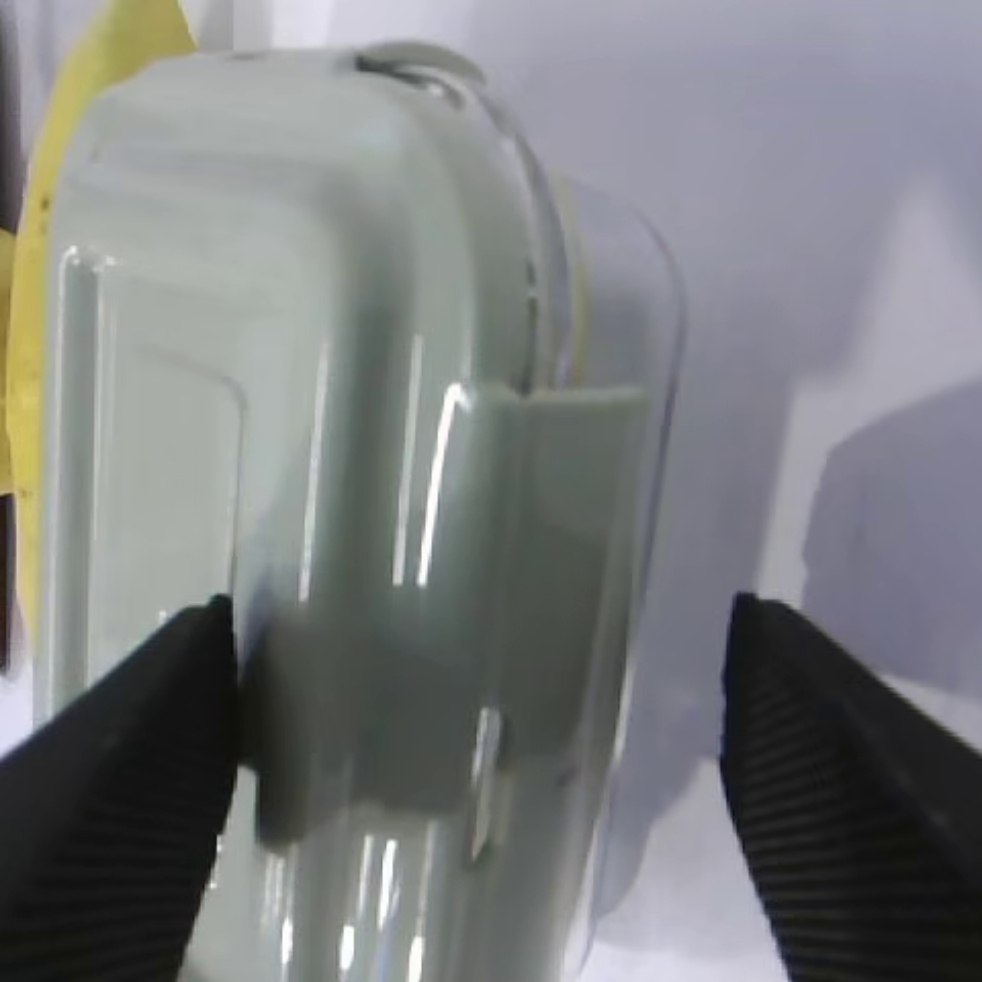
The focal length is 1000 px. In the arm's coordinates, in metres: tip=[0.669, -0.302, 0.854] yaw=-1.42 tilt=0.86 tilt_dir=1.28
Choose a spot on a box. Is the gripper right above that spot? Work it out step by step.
Box: at (340, 408)
Spot straight below the gripper: (477, 664)
Gap right in the picture ~ 0.007 m (measured in the arm's xy plane; from this camera angle, the point appears left of the landing spot)
Gap up in the picture ~ 0.032 m
Picture right, in the arm's axes = (cos(yaw), sin(yaw)) = (cos(-1.42), sin(-1.42)) = (0.150, -0.989)
Picture up, in the arm's axes = (-sin(yaw), cos(yaw)) = (0.989, 0.150)
Move = gap right * picture right + gap up * picture up = 0.007 * (0.150, -0.989) + 0.032 * (0.989, 0.150) = (0.033, -0.002) m
New position = tip + move = (0.669, -0.302) + (0.033, -0.002) = (0.702, -0.304) m
Distance to move = sqrt(0.033**2 + (-0.002)**2) = 0.033 m
Lined up (within 0.02 m)? 0.033 >= 0.02, so no
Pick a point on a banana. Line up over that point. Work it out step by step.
Banana: at (113, 62)
Spot straight below the gripper: (477, 664)
Gap right in the picture ~ -0.118 m
Gap up in the picture ~ 0.097 m
Picture right, in the arm's axes = (cos(yaw), sin(yaw)) = (cos(-1.42), sin(-1.42)) = (0.150, -0.989)
Picture up, in the arm's axes = (-sin(yaw), cos(yaw)) = (0.989, 0.150)
Move = gap right * picture right + gap up * picture up = -0.118 * (0.150, -0.989) + 0.097 * (0.989, 0.150) = (0.078, 0.131) m
New position = tip + move = (0.669, -0.302) + (0.078, 0.131) = (0.747, -0.171) m
Distance to move = sqrt(0.078**2 + 0.131**2) = 0.152 m
Lined up to begin with (within 0.02 m)? 0.152 >= 0.02, so no
